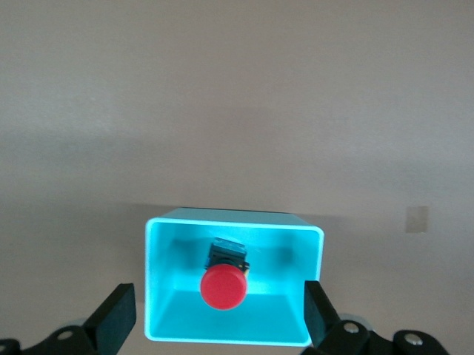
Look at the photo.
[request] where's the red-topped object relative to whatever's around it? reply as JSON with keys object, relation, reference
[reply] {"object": "red-topped object", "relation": "in", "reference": "blue bin"}
[request] From the tips of the fingers, how far is it to the bin at column 157, row 296? Reply in plain English.
[reply] Straight-line range from the fingertips to the bin at column 157, row 296: 12.1 centimeters.
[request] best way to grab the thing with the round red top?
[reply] by its sides, don't press the top
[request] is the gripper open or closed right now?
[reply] It's open, with the two black fingers spread apart.
[request] How far forward along the approach axis does the button at column 224, row 288 sit relative to the gripper's fingertips? Answer in a sentence.
[reply] The approach depth from the fingertips to the button at column 224, row 288 is about 6.1 centimeters.
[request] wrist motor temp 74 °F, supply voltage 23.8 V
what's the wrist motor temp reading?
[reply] 74 °F
